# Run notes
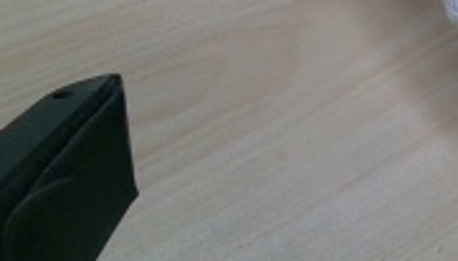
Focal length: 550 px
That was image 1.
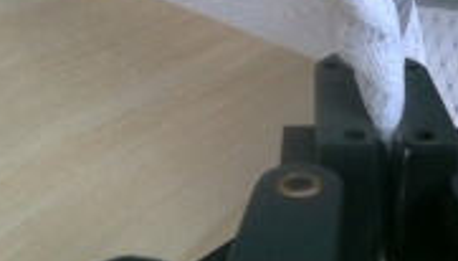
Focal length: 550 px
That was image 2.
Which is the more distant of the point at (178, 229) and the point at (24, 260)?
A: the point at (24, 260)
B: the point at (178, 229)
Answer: B: the point at (178, 229)
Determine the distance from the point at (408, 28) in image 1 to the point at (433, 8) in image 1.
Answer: 0.017 meters
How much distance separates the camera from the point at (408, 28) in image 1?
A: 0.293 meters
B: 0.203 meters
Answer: B: 0.203 meters
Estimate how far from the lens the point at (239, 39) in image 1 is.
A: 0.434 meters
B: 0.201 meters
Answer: B: 0.201 meters
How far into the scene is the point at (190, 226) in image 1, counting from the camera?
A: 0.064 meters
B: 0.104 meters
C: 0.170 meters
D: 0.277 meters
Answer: C: 0.170 meters
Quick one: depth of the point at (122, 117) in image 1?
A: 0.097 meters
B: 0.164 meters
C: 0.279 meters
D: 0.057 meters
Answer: A: 0.097 meters
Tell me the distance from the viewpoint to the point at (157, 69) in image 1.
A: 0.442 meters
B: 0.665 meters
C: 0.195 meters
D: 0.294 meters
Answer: C: 0.195 meters
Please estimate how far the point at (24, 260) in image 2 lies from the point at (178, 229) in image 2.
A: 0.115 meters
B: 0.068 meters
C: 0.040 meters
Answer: C: 0.040 meters
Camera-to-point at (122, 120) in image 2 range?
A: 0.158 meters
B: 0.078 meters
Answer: A: 0.158 meters
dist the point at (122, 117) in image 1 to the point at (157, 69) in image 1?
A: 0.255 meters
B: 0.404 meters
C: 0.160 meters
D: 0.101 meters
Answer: D: 0.101 meters
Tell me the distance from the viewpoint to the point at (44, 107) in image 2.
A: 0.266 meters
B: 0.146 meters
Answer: B: 0.146 meters
